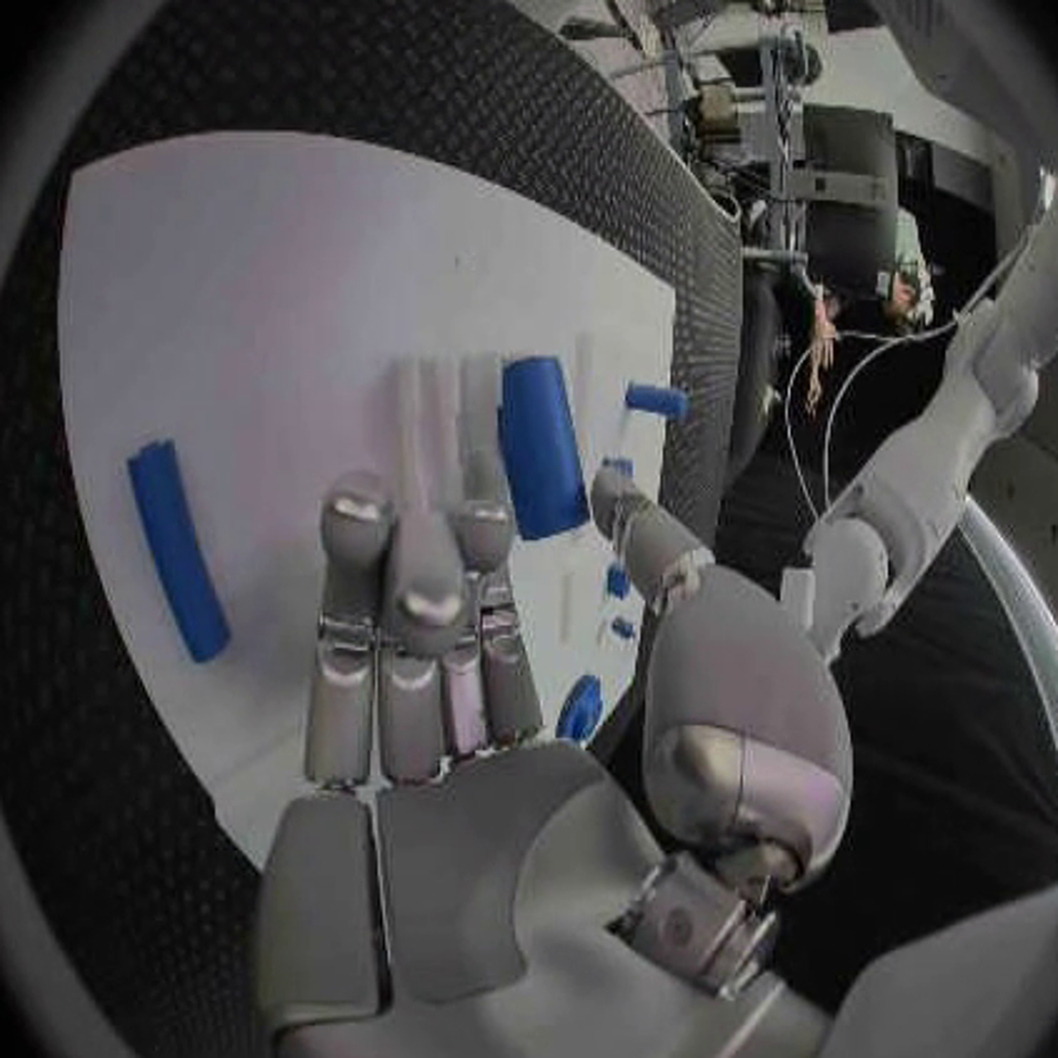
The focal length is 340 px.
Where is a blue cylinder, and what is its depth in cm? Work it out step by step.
Position in the image: (546, 441)
Edges: (505, 454), (576, 441)
Span in pixels = sqrt((576 - 505)^2 + (454 - 441)^2) = 72 px
True span: about 2.9 cm
Distance = focal length * true span / span in pixels = 340 * 2.9 / 72 = 13.7 cm
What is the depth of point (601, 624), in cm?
29.9
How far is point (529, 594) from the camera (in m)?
0.204
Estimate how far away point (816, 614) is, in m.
0.249
